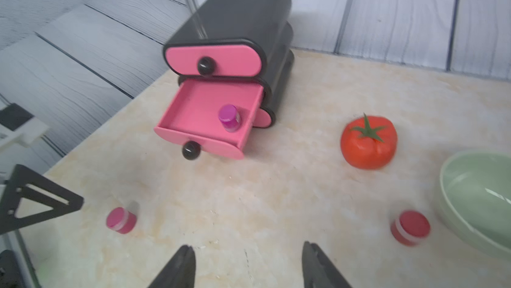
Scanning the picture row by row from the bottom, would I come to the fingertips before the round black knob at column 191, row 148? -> Yes
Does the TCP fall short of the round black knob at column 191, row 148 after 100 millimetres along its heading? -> Yes
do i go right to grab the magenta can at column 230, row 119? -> No
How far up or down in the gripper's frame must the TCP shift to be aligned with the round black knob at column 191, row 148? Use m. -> Down 0.08 metres
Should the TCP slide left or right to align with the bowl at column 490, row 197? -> Right
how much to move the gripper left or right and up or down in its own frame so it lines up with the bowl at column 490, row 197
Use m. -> Right 0.30 metres; down 0.09 metres
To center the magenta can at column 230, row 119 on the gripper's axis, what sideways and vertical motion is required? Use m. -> Left 0.03 metres; down 0.04 metres
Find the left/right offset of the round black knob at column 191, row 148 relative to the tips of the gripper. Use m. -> Left 0.09 metres
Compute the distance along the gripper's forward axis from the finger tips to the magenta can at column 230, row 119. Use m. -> 0.23 metres
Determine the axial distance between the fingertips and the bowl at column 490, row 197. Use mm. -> 131 millimetres
